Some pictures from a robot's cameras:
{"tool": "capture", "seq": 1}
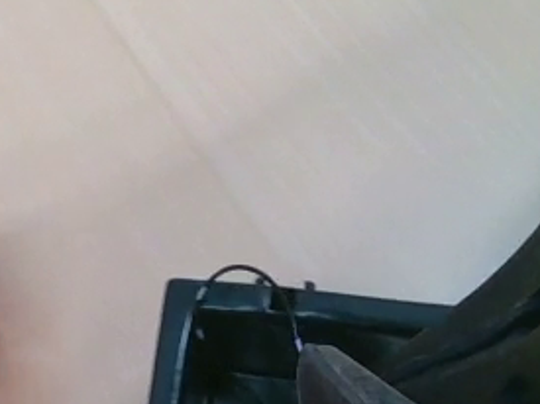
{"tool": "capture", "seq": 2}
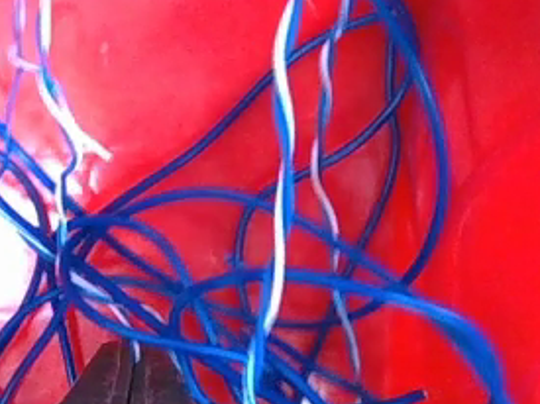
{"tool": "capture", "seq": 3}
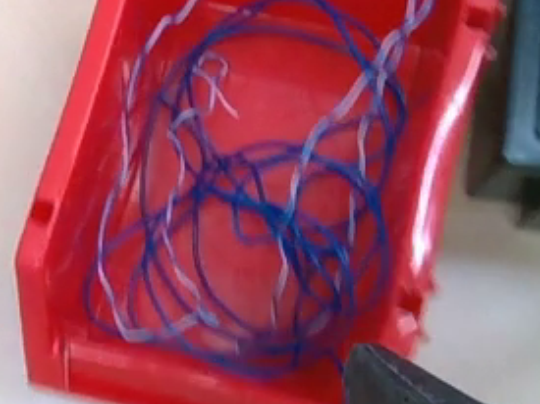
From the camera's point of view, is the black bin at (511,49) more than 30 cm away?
No
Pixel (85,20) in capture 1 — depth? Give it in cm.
35.8 cm
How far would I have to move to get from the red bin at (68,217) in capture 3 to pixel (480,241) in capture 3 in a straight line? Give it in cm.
15.7 cm
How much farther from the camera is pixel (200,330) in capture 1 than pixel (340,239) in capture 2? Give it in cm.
7.8 cm
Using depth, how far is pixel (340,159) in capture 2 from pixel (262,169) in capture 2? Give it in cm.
1.5 cm
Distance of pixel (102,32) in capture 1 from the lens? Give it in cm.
35.5 cm
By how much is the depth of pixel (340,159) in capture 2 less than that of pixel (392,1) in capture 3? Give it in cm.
14.0 cm
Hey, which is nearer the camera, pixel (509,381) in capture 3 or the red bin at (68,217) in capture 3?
The red bin at (68,217) in capture 3
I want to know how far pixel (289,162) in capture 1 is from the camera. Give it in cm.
32.7 cm
